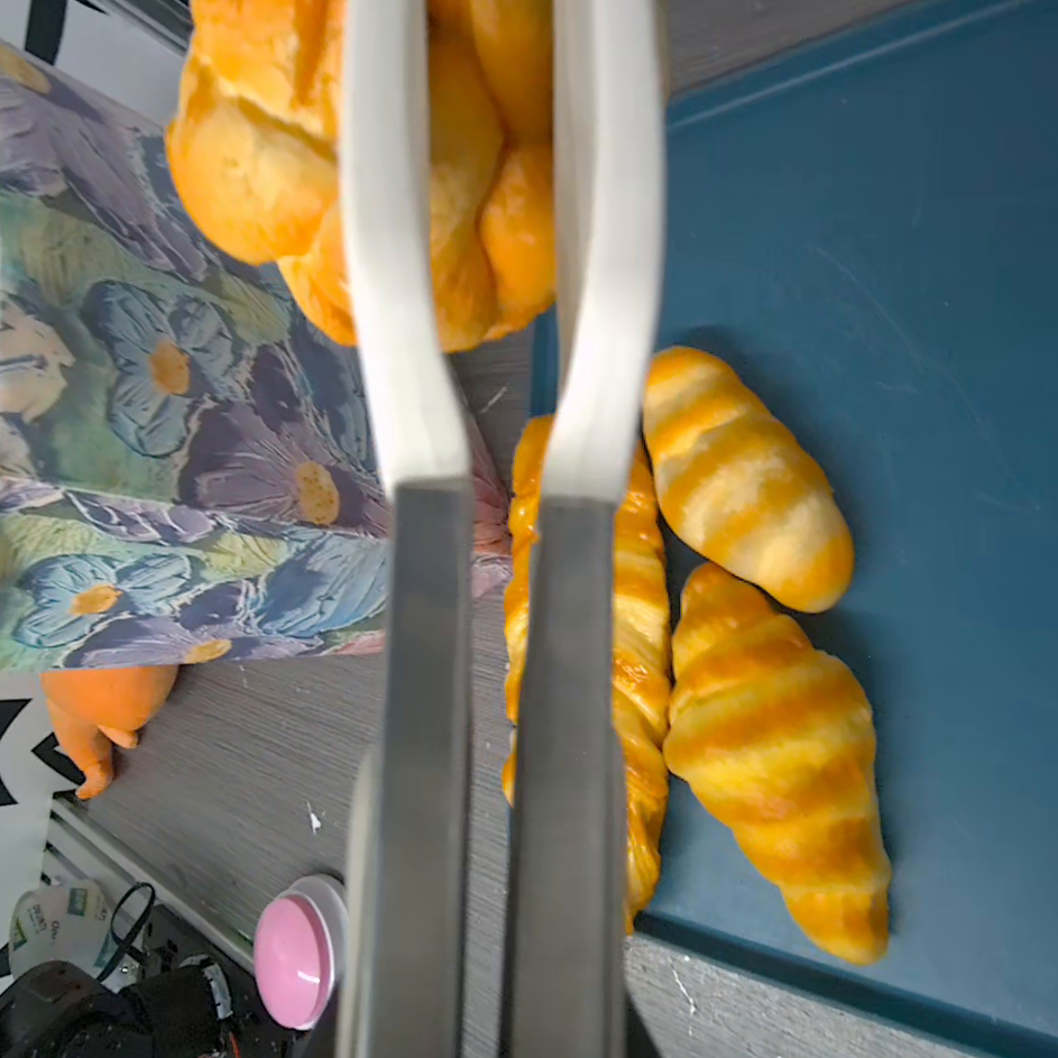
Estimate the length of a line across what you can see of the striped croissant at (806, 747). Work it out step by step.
True size ≈ 7.1 cm
Edge pixels: (719, 820), (866, 698)
Size in pixels = √((866 − 719)² + (820 − 698)²) = 191 px
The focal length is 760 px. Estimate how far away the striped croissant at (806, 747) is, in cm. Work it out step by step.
Depth = focal length × true size / size in pixels = 760 × 7.1 / 191 = 28.3 cm
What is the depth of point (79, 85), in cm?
29.1
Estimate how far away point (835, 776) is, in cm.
27.9
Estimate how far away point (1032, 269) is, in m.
0.282
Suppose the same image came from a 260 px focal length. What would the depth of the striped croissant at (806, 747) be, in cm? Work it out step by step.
Depth = focal length × true size / size in pixels = 260 × 7.1 / 191 = 9.7 cm
